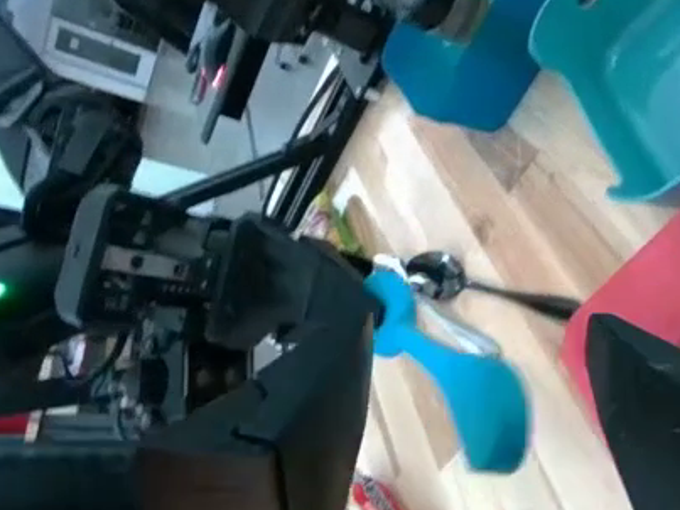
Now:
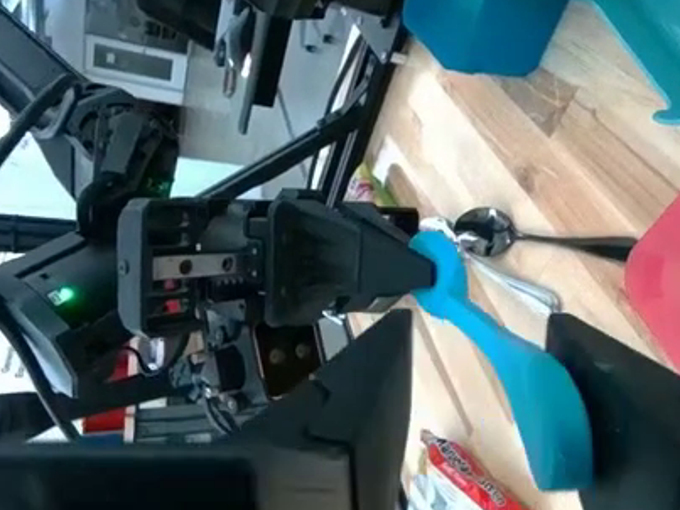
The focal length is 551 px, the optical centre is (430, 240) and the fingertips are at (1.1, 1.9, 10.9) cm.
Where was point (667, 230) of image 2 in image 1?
[611, 296]
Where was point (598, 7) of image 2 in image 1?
[566, 81]
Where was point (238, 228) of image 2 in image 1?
[196, 240]
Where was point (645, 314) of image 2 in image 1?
[579, 375]
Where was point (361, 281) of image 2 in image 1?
[310, 308]
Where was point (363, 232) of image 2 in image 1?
[320, 260]
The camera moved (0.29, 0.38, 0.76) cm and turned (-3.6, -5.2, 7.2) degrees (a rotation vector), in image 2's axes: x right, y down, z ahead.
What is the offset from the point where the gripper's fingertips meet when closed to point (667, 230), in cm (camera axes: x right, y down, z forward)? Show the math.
Match in image 1: (611, 296)
Lens distortion: small
With the camera's turn undone = (611, 296) rotated by (3.6, 5.2, -7.2) degrees = (671, 236)
Disparity in y = 236 - 230 = 6 px, too small to triangulate
Estimated depth: about 23.1 cm
Right of the camera = (x - centre x) * depth / focal length = (667 - 430) * 23.1 / 551 = 9.9 cm
Down from the camera = (y - centre y) * depth / focal length = (230 - 240) * 23.1 / 551 = -0.4 cm
Offset = (right, down, depth) - fingertips = (9.9, -0.4, 23.1) - (1.1, 1.9, 10.9) = (8.8, -2.3, 12.2) cm
Between the fingers? no
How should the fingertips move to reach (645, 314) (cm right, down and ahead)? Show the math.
Match in image 1: (579, 375)
Lens distortion: small
With the camera's turn undone = (579, 375) rotated by (3.6, 5.2, -7.2) degrees = (646, 319)
Disparity in y = 319 - 314 = 5 px, too small to triangulate
Estimated depth: about 23.2 cm
Right of the camera = (x - centre x) * depth / focal length = (645 - 430) * 23.2 / 551 = 9.1 cm
Down from the camera = (y - centre y) * depth / focal length = (314 - 240) * 23.2 / 551 = 3.1 cm
Offset = (right, down, depth) - fingertips = (9.1, 3.1, 23.2) - (1.1, 1.9, 10.9) = (8.0, 1.2, 12.3) cm
Between the fingers? no
